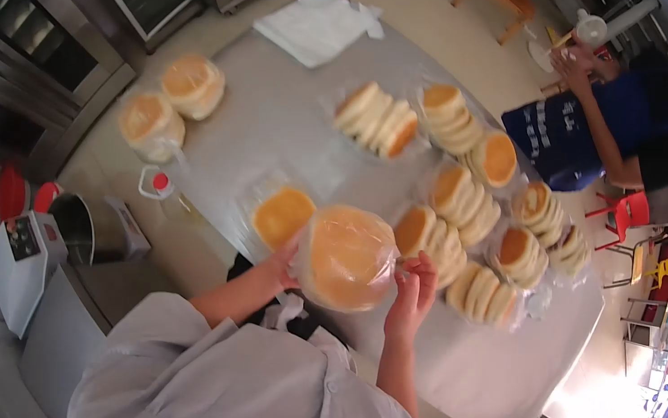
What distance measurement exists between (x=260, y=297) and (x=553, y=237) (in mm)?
794

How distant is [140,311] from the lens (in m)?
0.267

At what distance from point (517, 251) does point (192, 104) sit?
0.893 m

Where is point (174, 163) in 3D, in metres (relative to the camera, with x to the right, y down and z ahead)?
(-0.388, -0.116, 0.585)

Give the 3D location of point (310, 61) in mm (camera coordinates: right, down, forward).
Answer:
(-57, -395, 659)

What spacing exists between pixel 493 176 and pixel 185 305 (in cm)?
71.5

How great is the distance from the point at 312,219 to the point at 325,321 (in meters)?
0.379

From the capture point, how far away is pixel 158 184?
0.854 m

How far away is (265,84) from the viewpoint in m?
0.630

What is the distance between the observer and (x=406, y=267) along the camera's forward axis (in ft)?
1.437

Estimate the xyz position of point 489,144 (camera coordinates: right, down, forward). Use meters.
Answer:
(0.396, -0.166, 0.609)

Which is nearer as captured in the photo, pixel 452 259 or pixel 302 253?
pixel 302 253

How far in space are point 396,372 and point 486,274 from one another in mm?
393

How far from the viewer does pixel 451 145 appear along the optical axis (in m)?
0.659

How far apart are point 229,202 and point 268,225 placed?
107 mm

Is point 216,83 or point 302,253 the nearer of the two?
point 302,253

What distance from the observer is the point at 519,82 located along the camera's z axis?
2.514 metres

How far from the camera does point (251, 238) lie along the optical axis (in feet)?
1.872

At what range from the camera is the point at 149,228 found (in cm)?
120.2

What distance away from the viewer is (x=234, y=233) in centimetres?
58.1
